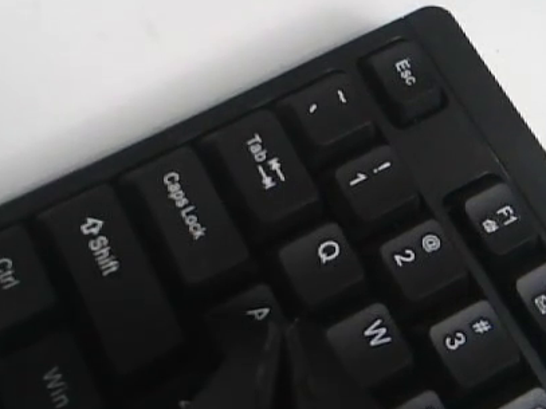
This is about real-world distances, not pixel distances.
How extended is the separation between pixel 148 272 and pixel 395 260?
5.0 cm

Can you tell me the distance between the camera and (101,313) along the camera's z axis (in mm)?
130

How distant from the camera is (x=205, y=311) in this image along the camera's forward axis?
13.1 cm

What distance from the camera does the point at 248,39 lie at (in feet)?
0.566

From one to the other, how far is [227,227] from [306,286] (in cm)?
2.0

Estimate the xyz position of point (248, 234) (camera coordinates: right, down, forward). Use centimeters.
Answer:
(-0.5, 0.6, 13.8)

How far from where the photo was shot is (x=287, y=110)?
146 millimetres

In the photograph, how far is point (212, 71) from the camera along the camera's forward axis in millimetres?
169

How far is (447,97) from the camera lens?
0.149 m

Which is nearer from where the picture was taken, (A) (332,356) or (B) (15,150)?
(A) (332,356)

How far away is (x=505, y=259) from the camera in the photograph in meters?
0.136

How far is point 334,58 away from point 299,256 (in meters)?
0.048

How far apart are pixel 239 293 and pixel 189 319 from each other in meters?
0.011

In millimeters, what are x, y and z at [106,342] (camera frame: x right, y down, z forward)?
(-32, 27, 129)

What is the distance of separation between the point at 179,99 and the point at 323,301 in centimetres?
6.6

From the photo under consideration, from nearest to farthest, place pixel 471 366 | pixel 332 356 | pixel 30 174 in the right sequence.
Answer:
pixel 332 356
pixel 471 366
pixel 30 174

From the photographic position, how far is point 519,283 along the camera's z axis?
0.441 feet

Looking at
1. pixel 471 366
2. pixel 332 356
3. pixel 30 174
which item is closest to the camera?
pixel 332 356

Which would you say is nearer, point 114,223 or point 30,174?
point 114,223

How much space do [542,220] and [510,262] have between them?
1.3 centimetres

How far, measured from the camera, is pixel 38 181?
0.158 m

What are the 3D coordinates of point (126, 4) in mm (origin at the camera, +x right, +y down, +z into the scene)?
(-38, -52, 173)

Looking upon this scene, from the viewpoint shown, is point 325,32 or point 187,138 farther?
point 325,32
